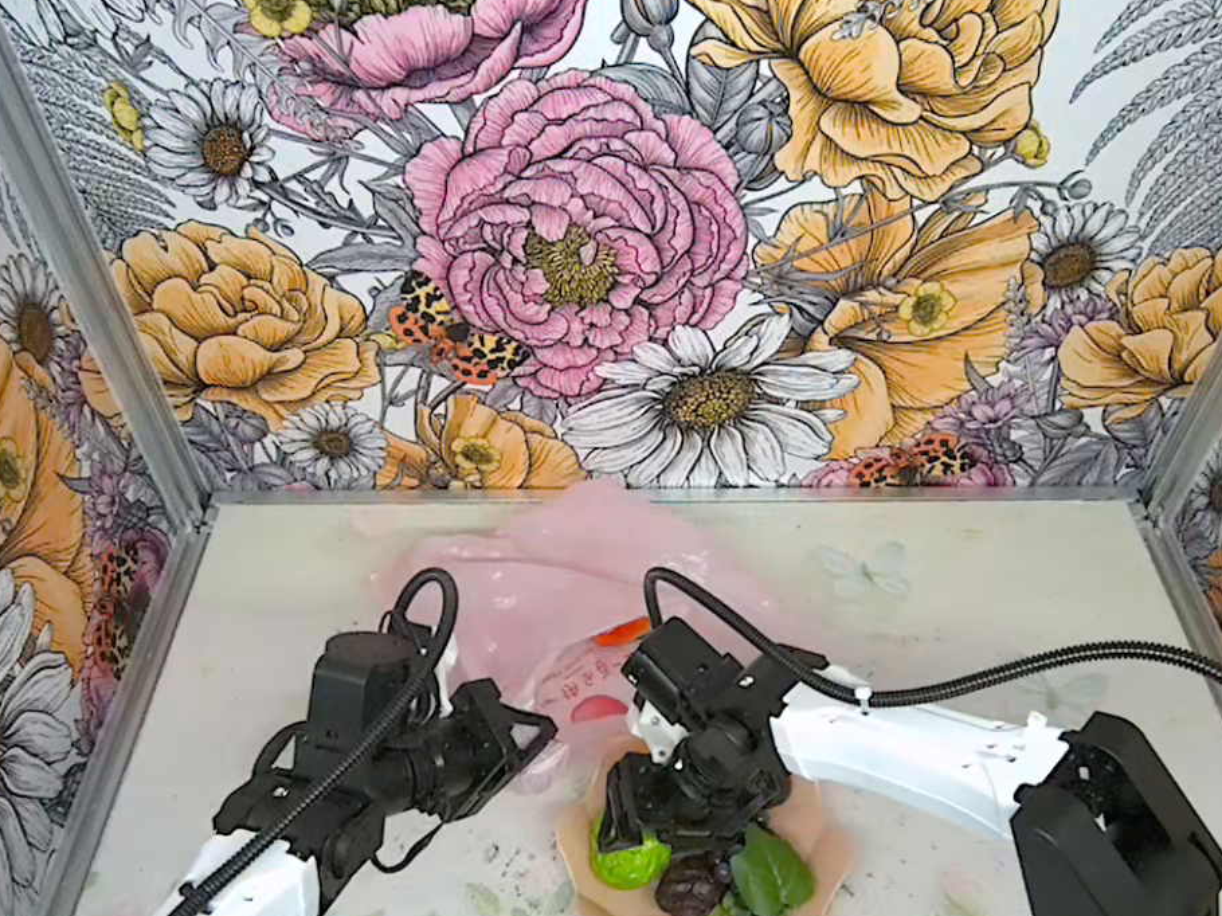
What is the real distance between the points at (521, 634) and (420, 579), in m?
0.219
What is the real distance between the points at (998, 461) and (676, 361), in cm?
43.5
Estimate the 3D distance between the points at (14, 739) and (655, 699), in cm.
60.8
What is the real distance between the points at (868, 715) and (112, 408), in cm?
91.2
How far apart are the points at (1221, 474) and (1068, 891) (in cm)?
86.6
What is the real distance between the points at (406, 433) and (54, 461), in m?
0.373
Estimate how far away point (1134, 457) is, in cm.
126.7
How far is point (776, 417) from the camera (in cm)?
121.0
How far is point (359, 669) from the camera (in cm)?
62.7
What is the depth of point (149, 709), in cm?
105.3
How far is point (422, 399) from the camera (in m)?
1.187
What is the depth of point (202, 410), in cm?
118.9
